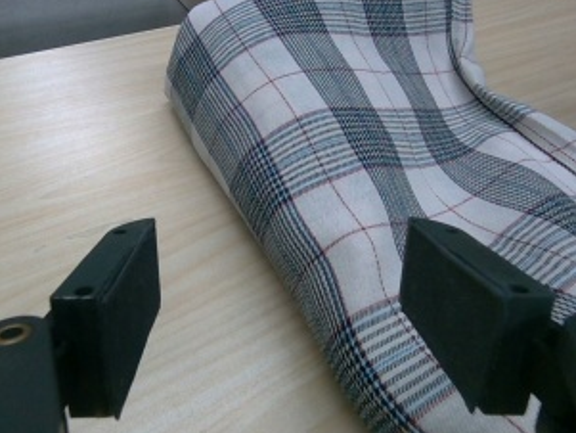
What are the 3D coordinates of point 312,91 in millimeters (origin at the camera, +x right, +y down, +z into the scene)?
(12, -65, 217)

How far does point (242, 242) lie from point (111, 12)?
197.2 centimetres

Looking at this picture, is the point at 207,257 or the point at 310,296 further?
the point at 207,257

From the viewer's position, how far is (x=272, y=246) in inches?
7.58

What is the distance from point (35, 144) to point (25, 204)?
0.053 metres

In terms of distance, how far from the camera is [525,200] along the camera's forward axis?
0.703 feet

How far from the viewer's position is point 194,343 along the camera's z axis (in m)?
0.185

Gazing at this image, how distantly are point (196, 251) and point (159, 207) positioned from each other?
3.8 cm

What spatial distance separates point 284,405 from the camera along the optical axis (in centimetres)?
17.4

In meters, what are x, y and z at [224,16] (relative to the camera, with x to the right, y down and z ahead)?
(-0.038, -0.118, 0.242)

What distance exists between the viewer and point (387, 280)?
0.167 m

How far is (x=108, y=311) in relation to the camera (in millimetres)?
67

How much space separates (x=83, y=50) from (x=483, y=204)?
322 millimetres

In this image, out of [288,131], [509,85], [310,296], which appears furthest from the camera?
[509,85]

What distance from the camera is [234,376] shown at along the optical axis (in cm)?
17.9

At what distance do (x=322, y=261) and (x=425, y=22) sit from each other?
21.6 cm

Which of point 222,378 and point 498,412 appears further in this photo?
point 222,378

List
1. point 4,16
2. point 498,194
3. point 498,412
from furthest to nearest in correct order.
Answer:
1. point 4,16
2. point 498,194
3. point 498,412

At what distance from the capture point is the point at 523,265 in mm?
178

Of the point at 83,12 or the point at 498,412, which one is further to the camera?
the point at 83,12

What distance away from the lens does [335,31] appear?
25.3 centimetres

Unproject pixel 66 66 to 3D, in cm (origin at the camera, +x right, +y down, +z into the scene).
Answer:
(-17.8, -12.0, 31.5)

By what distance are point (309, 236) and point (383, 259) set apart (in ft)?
0.102
